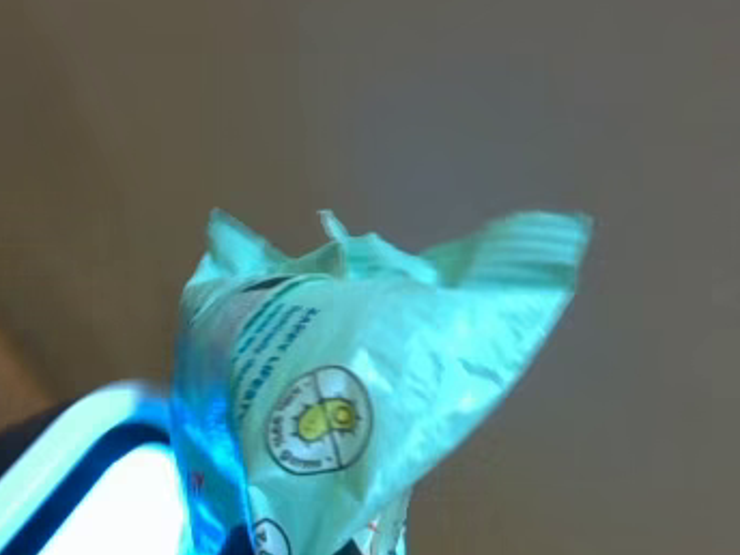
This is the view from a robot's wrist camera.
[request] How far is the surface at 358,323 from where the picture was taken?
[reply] 8.9 centimeters
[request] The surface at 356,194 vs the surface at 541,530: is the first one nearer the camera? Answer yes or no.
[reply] yes
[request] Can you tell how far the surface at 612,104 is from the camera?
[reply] 17.4 centimeters
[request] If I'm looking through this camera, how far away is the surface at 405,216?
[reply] 19.4 centimeters
